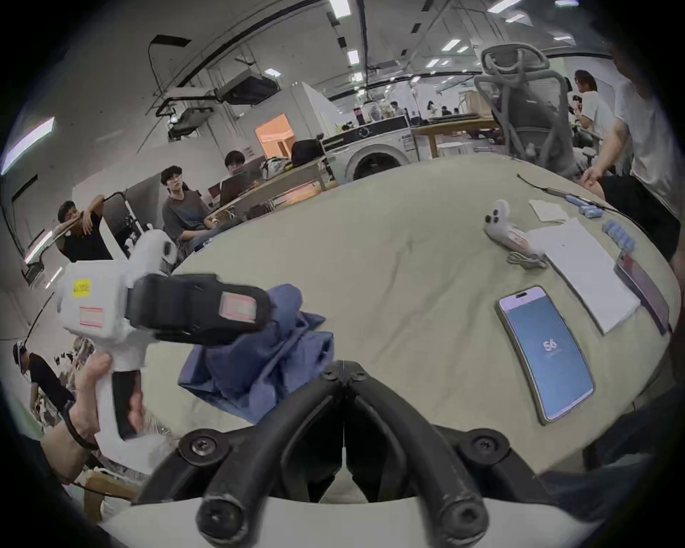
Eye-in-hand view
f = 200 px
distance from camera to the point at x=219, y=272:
0.6 meters.
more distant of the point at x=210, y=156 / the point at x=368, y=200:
The point at x=210, y=156.
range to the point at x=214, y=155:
4.5 meters.
